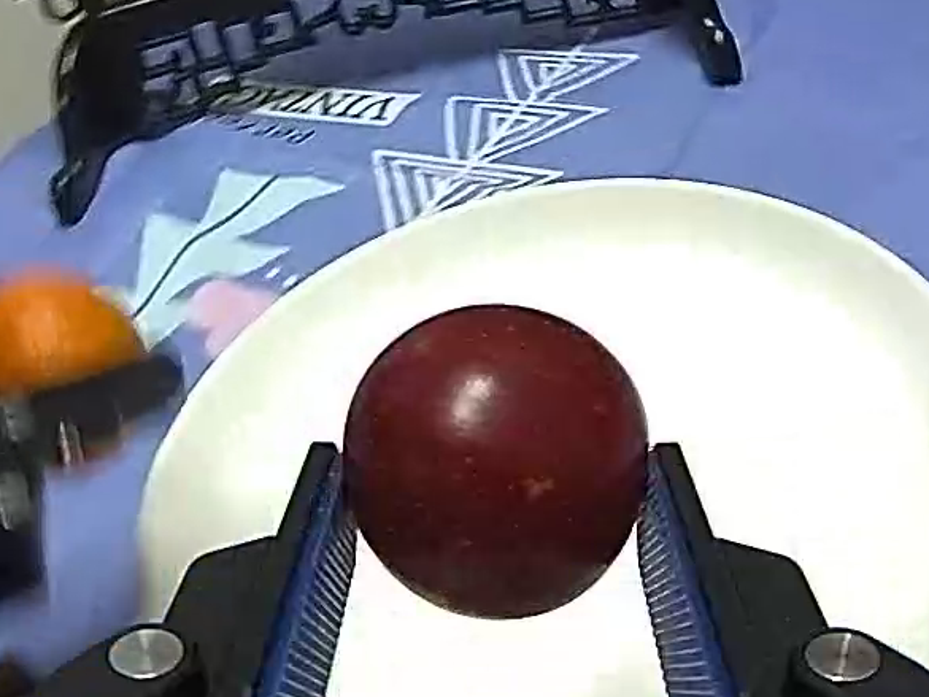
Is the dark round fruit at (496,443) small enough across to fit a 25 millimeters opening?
no
